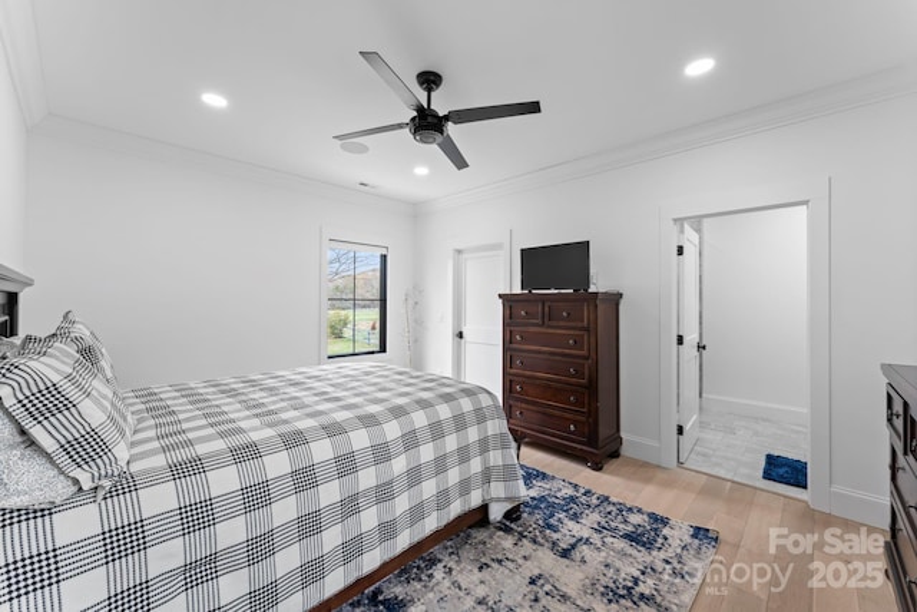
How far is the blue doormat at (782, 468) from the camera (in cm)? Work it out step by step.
Edge pixels: (763, 465), (807, 476)
Real size ≈ 35.1 cm
Size in pixels = √((807 − 763)² + (476 − 465)²) = 45 px
Focal length ≈ 390 px
Distance = focal length × real size ÷ size in pixels = 390 × 35.1 ÷ 45 = 304.2 cm
